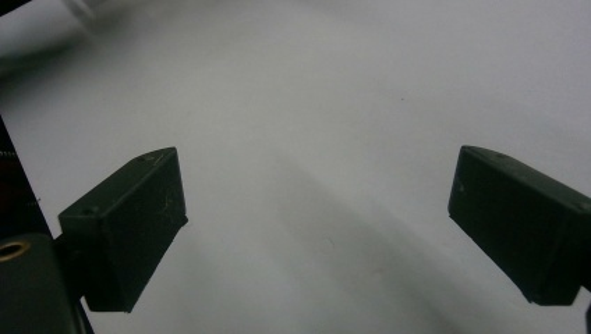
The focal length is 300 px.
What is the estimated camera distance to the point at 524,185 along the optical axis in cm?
6.7

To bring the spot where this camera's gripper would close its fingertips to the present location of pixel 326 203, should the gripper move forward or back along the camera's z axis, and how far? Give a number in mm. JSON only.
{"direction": "forward", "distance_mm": 32}

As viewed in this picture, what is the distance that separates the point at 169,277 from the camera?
0.142m

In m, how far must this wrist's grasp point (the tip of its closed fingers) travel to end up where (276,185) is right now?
0.047

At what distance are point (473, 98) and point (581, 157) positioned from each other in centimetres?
5.2

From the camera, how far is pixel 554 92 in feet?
0.488

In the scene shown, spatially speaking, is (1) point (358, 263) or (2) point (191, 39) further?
(2) point (191, 39)

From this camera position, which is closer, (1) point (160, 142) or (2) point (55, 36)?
(1) point (160, 142)

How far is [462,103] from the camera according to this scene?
0.515 ft

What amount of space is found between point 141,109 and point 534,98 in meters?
0.233

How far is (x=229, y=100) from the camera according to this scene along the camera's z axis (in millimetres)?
195

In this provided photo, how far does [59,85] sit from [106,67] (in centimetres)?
4.2

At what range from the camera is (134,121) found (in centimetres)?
20.3

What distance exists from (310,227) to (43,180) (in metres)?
0.177

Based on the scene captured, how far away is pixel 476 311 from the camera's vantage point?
0.110 meters

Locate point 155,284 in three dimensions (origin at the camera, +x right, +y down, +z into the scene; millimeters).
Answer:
(-66, 56, 142)

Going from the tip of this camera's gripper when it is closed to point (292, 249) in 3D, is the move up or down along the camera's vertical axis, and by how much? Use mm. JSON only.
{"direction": "down", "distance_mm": 31}

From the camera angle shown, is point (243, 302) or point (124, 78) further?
point (124, 78)

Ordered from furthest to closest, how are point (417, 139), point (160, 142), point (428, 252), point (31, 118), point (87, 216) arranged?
point (31, 118), point (160, 142), point (417, 139), point (428, 252), point (87, 216)

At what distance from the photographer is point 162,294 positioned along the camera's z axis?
0.455 feet

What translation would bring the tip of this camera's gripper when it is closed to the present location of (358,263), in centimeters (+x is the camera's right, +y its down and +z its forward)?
(1.8, 3.5, 1.6)

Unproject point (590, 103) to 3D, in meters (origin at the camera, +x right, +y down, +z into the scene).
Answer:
(0.139, -0.030, 0.142)

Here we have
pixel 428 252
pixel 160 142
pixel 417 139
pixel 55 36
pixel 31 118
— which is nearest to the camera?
pixel 428 252

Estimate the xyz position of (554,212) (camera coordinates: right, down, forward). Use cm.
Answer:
(5.3, 0.9, 6.1)

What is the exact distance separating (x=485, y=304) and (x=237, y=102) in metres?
0.163

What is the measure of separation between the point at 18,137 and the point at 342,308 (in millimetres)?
256

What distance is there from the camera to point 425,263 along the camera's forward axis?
0.401 feet
